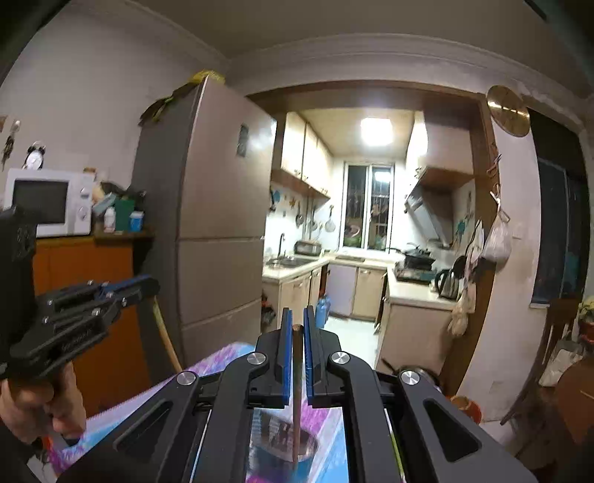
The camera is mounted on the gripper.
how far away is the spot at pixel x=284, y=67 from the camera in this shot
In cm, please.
125.1 cm

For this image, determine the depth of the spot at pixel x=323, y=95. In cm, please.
124.9 cm

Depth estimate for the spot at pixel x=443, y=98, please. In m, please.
0.945 m

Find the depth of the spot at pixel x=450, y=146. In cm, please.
116.0 cm

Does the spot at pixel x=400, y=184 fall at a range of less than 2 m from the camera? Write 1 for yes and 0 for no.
0

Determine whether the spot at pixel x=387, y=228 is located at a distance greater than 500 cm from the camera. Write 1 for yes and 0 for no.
0

